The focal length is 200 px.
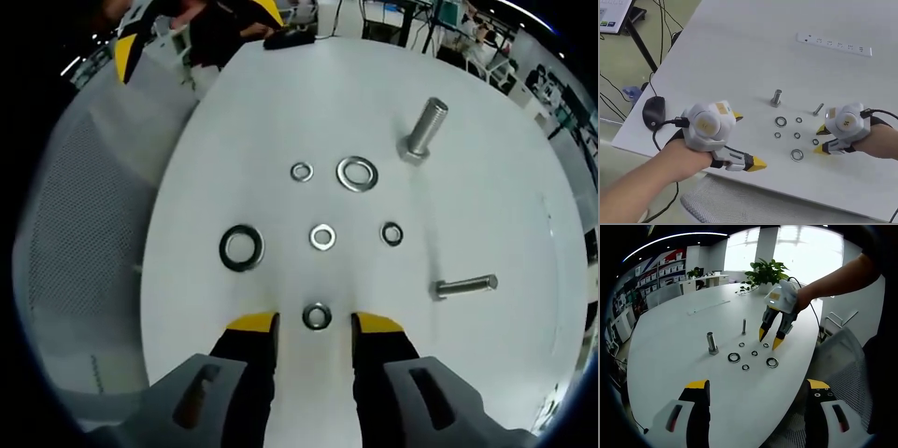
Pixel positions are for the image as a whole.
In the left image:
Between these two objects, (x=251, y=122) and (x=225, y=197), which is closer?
(x=225, y=197)

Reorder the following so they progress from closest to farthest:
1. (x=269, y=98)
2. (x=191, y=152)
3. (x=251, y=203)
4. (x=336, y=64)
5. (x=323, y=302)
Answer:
(x=323, y=302), (x=251, y=203), (x=191, y=152), (x=269, y=98), (x=336, y=64)

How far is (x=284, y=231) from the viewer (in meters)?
0.145

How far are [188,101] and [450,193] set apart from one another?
35.2 centimetres

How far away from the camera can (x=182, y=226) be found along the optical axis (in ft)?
0.486

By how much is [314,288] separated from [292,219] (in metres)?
0.054

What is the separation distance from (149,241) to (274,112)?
186 mm

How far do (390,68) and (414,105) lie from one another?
0.123m

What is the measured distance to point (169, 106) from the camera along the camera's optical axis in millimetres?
181

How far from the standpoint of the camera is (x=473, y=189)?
154 mm

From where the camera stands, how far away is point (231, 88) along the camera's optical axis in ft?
0.717

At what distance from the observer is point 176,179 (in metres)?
0.166

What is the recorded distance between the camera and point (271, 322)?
9.1 cm

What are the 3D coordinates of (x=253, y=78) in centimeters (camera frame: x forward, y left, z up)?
(22.4, 7.7, 22.0)

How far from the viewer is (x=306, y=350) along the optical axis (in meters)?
0.116

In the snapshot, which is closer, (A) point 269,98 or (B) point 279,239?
(B) point 279,239

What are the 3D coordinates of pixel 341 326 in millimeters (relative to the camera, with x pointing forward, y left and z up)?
(121, -24, -66)
